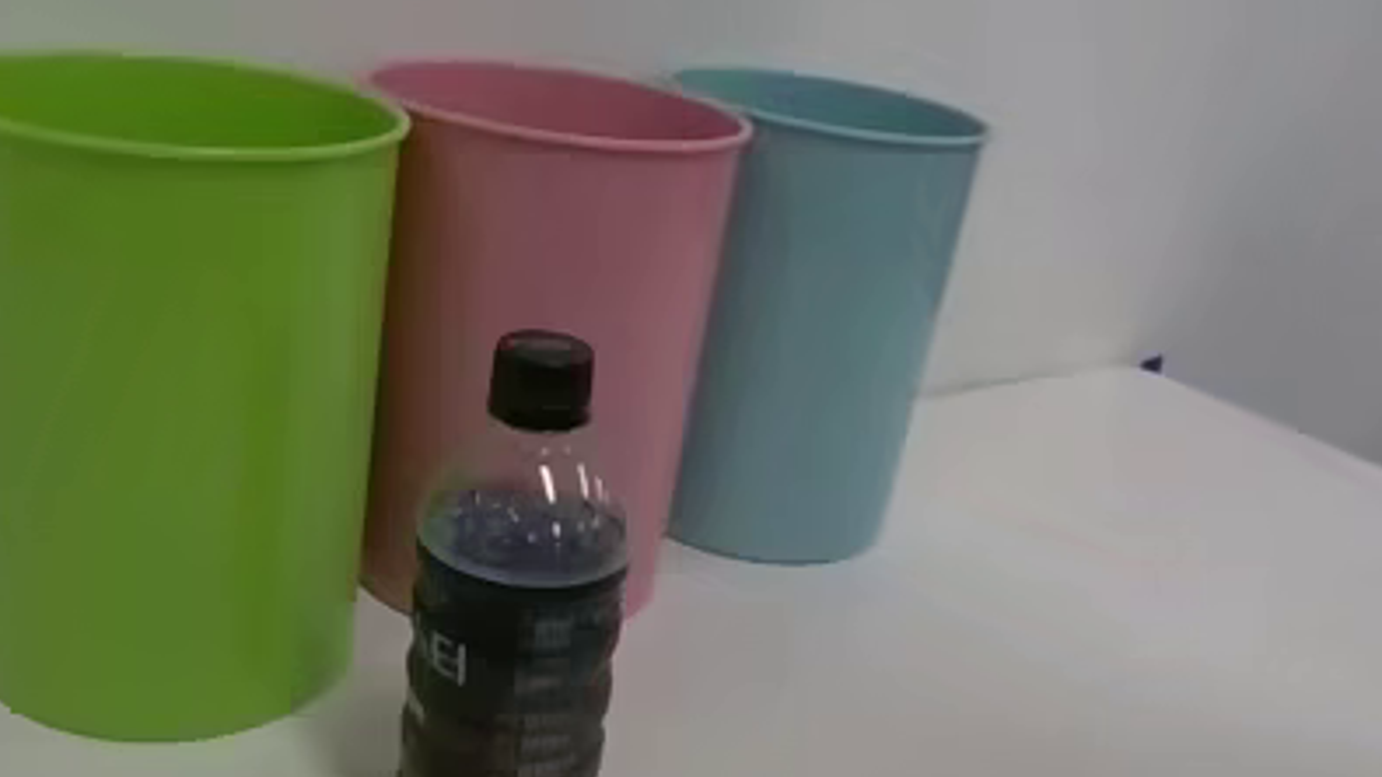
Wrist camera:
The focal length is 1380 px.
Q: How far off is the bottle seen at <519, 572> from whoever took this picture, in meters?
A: 0.41 m
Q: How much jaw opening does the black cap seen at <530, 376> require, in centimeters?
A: 3 cm
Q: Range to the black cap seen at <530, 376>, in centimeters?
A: 40 cm
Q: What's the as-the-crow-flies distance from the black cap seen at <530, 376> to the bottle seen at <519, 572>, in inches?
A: 2 in
